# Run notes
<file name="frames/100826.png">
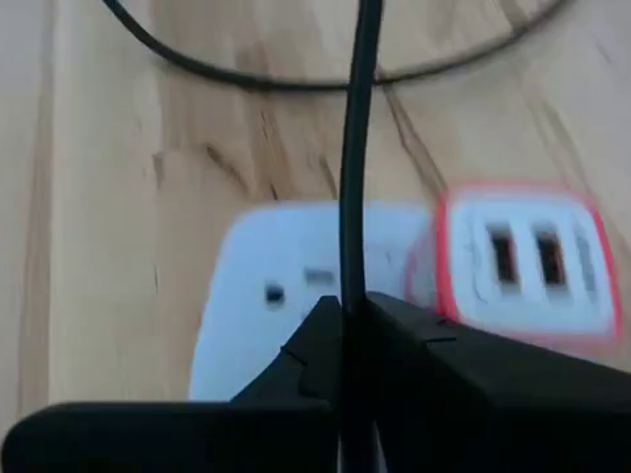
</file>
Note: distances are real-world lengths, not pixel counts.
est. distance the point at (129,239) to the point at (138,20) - 5 inches
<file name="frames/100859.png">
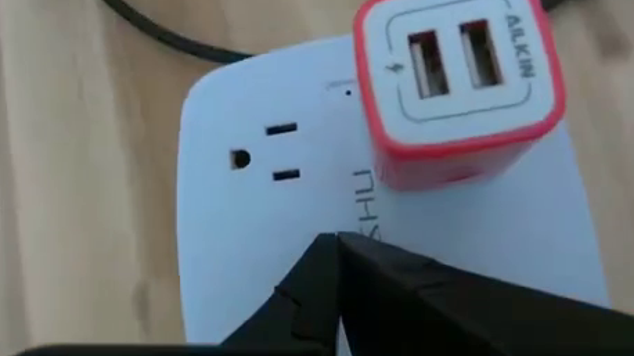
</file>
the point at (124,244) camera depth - 6 inches
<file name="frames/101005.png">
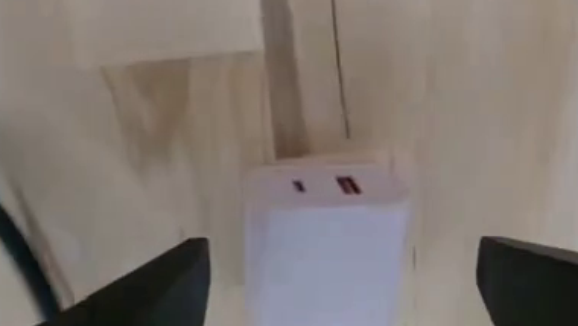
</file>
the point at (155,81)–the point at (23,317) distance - 3 inches
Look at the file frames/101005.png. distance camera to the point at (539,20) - 5 inches
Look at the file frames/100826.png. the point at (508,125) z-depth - 7 inches
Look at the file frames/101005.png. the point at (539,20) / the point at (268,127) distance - 3 inches
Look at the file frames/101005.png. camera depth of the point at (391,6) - 5 inches
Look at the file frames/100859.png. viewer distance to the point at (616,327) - 2 inches
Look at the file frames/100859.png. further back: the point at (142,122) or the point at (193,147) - the point at (142,122)
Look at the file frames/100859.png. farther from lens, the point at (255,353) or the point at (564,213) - the point at (564,213)
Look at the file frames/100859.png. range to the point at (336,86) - 4 inches
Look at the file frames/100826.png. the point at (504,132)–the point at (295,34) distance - 4 inches
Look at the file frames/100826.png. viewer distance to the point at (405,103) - 8 inches
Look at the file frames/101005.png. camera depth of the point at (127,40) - 5 inches
